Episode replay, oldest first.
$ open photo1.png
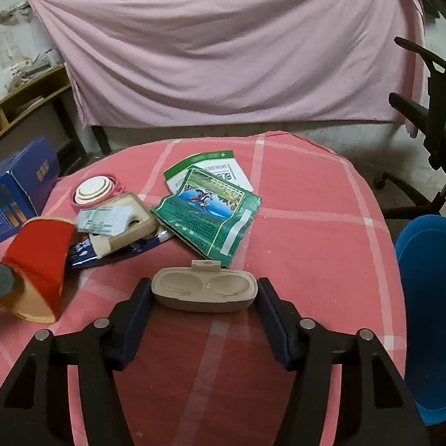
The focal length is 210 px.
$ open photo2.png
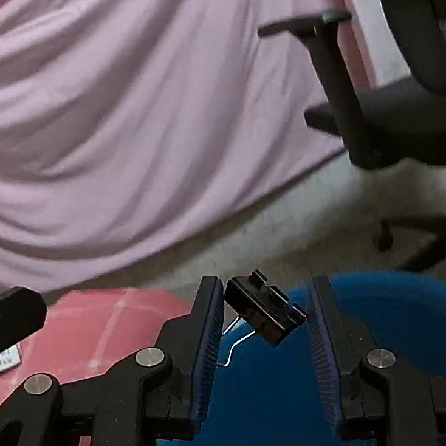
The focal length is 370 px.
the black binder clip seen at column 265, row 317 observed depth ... 104 mm
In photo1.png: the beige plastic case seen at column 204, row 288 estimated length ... 56 mm
